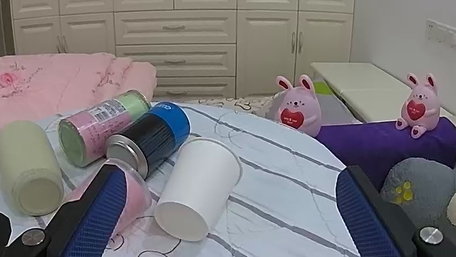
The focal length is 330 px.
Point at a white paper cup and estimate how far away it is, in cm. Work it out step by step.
Pixel: (207, 170)
Endpoints: (170, 175), (225, 203)
Size in the image = sqrt((225 - 170)^2 + (203 - 175)^2) = 62 px
True size: about 5.7 cm
Depth = focal length * true size / size in the image = 330 * 5.7 / 62 = 30.3 cm
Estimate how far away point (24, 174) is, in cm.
27.7
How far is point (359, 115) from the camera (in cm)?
118.8
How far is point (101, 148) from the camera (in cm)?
39.7
